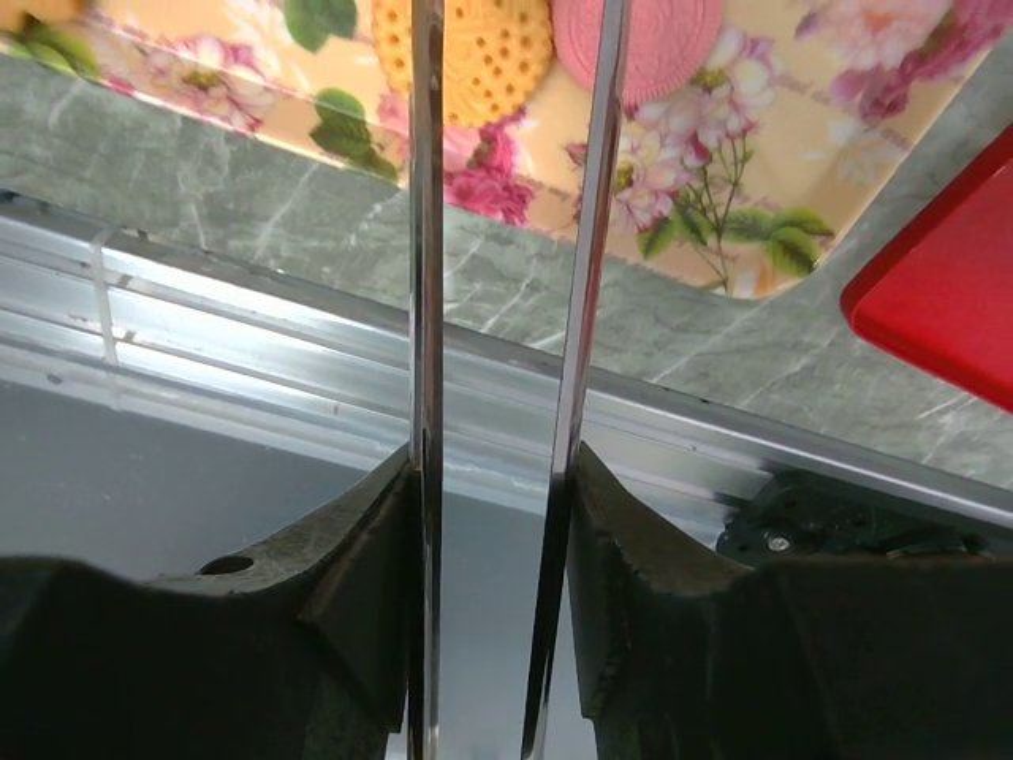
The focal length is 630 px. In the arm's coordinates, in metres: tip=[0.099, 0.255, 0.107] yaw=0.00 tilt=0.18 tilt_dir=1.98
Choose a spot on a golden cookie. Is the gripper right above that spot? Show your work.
Golden cookie: pixel (497, 40)
Going straight down, the gripper lands at: (525, 250)
Gap right in the image: about -0.006 m
Gap up in the image: about 0.072 m
Image right, in the arm's axes = (cos(yaw), sin(yaw)) = (cos(0.00), sin(0.00)) = (1.000, 0.000)
Image up, in the arm's axes = (-sin(yaw), cos(yaw)) = (0.000, 1.000)
Move = gap right * image right + gap up * image up = -0.006 * (1.000, 0.000) + 0.072 * (0.000, 1.000) = (-0.006, 0.072) m
New position = tip + move = (0.099, 0.255) + (-0.006, 0.072) = (0.093, 0.327) m
Distance to move = sqrt((-0.006)^2 + 0.072^2) = 0.072 m
Lined up (within 0.02 m)? 0.072 >= 0.02, so no
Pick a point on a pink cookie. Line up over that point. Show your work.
Pink cookie: pixel (673, 32)
Going straight down, the gripper lands at: (525, 250)
Gap right in the image: about 0.040 m
Gap up in the image: about 0.074 m
Image right, in the arm's axes = (cos(yaw), sin(yaw)) = (cos(0.00), sin(0.00)) = (1.000, 0.000)
Image up, in the arm's axes = (-sin(yaw), cos(yaw)) = (0.000, 1.000)
Move = gap right * image right + gap up * image up = 0.040 * (1.000, 0.000) + 0.074 * (0.000, 1.000) = (0.040, 0.074) m
New position = tip + move = (0.099, 0.255) + (0.040, 0.074) = (0.139, 0.329) m
Distance to move = sqrt(0.040^2 + 0.074^2) = 0.084 m
Lined up before the move (within 0.02 m)? 0.084 >= 0.02, so no
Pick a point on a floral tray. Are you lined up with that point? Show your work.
Floral tray: pixel (747, 170)
Going straight down, the gripper lands at: (525, 250)
Gap right in the image: about 0.071 m
Gap up in the image: about 0.033 m
Image right, in the arm's axes = (cos(yaw), sin(yaw)) = (cos(0.00), sin(0.00)) = (1.000, 0.000)
Image up, in the arm's axes = (-sin(yaw), cos(yaw)) = (0.000, 1.000)
Move = gap right * image right + gap up * image up = 0.071 * (1.000, 0.000) + 0.033 * (0.000, 1.000) = (0.071, 0.033) m
New position = tip + move = (0.099, 0.255) + (0.071, 0.033) = (0.170, 0.288) m
Distance to move = sqrt(0.071^2 + 0.033^2) = 0.078 m
Lined up (within 0.02 m)? 0.078 >= 0.02, so no
